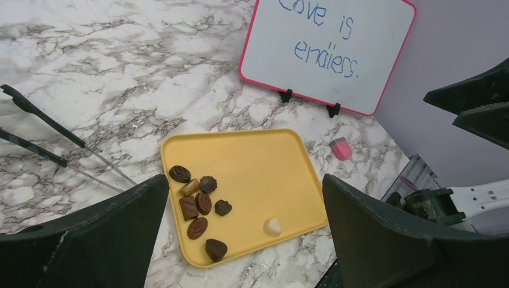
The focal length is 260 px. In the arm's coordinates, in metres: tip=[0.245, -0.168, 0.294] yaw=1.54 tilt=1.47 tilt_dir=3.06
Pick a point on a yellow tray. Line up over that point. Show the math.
Yellow tray: at (257, 160)
Where the gripper would land: (163, 262)
Error right in the picture ≈ 0.144 m
Error up in the picture ≈ 0.196 m
Picture right, in the arm's axes = (cos(yaw), sin(yaw)) = (cos(1.54), sin(1.54)) = (0.031, 1.000)
Picture up, in the arm's axes = (-sin(yaw), cos(yaw)) = (-1.000, 0.031)
Move = error right · picture right + error up · picture up = 0.144 · (0.031, 1.000) + 0.196 · (-1.000, 0.031) = (-0.192, 0.150) m
Target = tip + move = (0.245, -0.168) + (-0.192, 0.150) = (0.053, -0.018) m
Distance to move = √((-0.192)² + 0.150²) = 0.244 m
Lined up already (within 0.02 m)? 0.244 ≥ 0.02, so no
